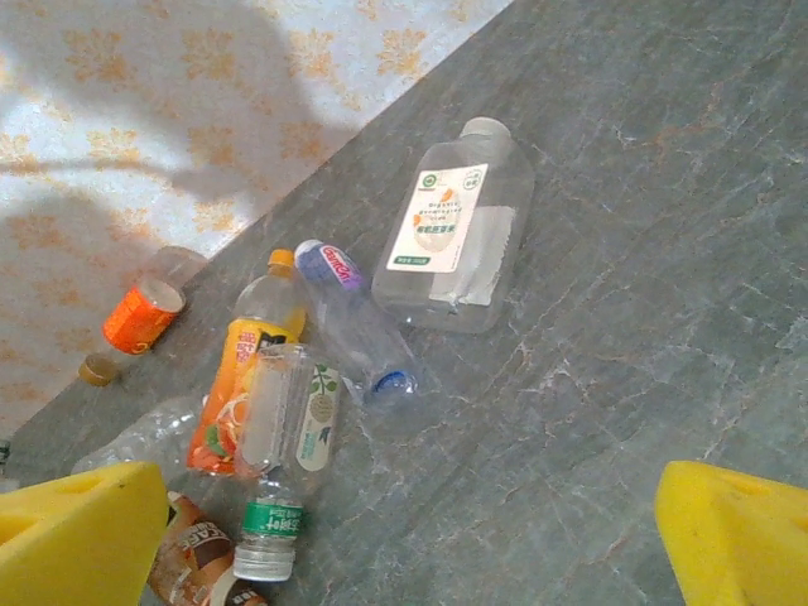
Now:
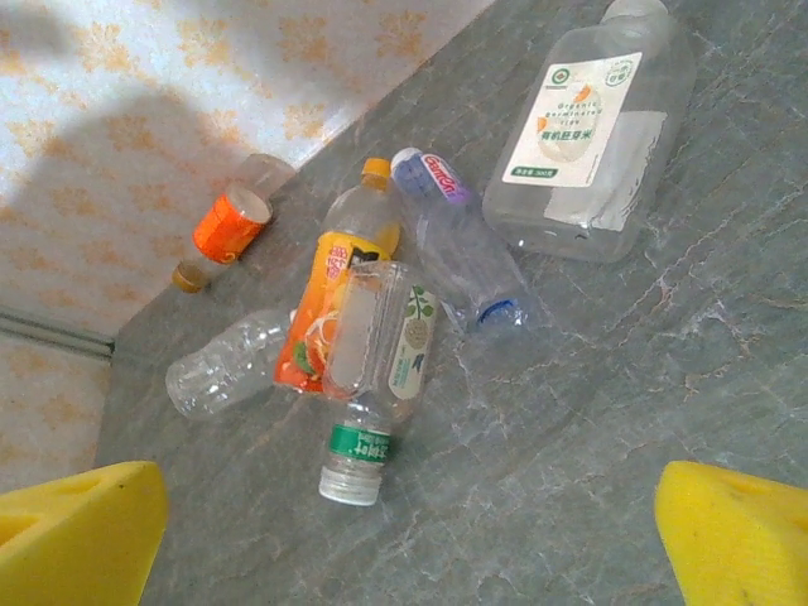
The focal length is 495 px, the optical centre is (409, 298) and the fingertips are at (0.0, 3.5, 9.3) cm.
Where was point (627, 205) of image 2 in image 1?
[489, 284]
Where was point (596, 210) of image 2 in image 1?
[461, 290]
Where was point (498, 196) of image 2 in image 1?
[384, 281]
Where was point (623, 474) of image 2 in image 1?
[503, 516]
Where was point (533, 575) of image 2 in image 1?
out of view
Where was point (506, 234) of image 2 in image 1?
[396, 313]
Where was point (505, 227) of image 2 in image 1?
[393, 307]
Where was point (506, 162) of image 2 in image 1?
[389, 252]
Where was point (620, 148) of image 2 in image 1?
[476, 239]
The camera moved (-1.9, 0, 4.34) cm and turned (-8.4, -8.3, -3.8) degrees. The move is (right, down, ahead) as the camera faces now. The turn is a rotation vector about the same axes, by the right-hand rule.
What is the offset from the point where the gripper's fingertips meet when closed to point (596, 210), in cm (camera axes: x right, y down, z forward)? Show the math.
In image 1: (461, 290)
Lens distortion: small
Corrected for the turn = (461, 290) rotated by (8.4, 8.3, 3.8) degrees = (539, 222)
Parallax in x = 539 - 596 = -57 px
Pixels from centre = 539 - 409 = 130 px
Depth = (focal length * move right - pixels from centre * move ahead) / parallax = (495 * (-1.9) - 130 * 4.34) / (-57) = (-940.5 - 564.2) / (-57) = -1504.7 / (-57) = 26.4 cm
Right of the camera = (x - centre x) * depth / focal length = (596 - 409) * 26.4 / 495 = 10.0 cm
Down from the camera = (y - centre y) * depth / focal length = (210 - 298) * 26.4 / 495 = -4.7 cm
From the fingertips = (right, down, depth) - fingertips = (10.0, -4.7, 26.4) - (0.0, 3.5, 9.3) = (10.0, -8.2, 17.1) cm
Would the fingertips close on that exact spot? no
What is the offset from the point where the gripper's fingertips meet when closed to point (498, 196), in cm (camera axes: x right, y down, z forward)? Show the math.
In image 1: (384, 281)
Lens distortion: small
Corrected for the turn = (384, 281) rotated by (8.4, 8.3, 3.8) degrees = (460, 208)
Parallax in x = 460 - 498 = -38 px
Pixels from centre = 460 - 409 = 51 px
Depth = (focal length * move right - pixels from centre * move ahead) / parallax = (495 * (-1.9) - 51 * 4.34) / (-38) = (-940.5 - 221.34) / (-38) = -1161.84 / (-38) = 30.6 cm
Right of the camera = (x - centre x) * depth / focal length = (498 - 409) * 30.6 / 495 = 5.5 cm
Down from the camera = (y - centre y) * depth / focal length = (196 - 298) * 30.6 / 495 = -6.3 cm
From the fingertips = (right, down, depth) - fingertips = (5.5, -6.3, 30.6) - (0.0, 3.5, 9.3) = (5.5, -9.8, 21.3) cm
Would the fingertips close on that exact spot? no
